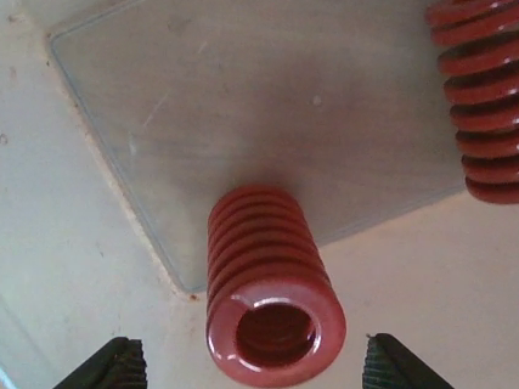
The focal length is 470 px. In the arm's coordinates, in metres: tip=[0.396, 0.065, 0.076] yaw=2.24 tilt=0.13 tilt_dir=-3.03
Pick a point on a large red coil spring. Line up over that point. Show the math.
Large red coil spring: pixel (511, 88)
Going straight down, the gripper lands at: (254, 342)
Offset right in the image ≈ 0.060 m
Offset up in the image ≈ 0.049 m
Image right, in the arm's axes = (cos(yaw), sin(yaw)) = (cos(2.24), sin(2.24)) = (-0.620, 0.784)
Image up, in the arm's axes = (-sin(yaw), cos(yaw)) = (-0.784, -0.620)
Move = offset right * image right + offset up * image up = 0.060 * (-0.620, 0.784) + 0.049 * (-0.784, -0.620) = (-0.076, 0.017) m
New position = tip + move = (0.396, 0.065) + (-0.076, 0.017) = (0.320, 0.082) m
Distance to move = sqrt((-0.076)^2 + 0.017^2) = 0.078 m
Lined up before the move (within 0.02 m)? 0.078 >= 0.02, so no
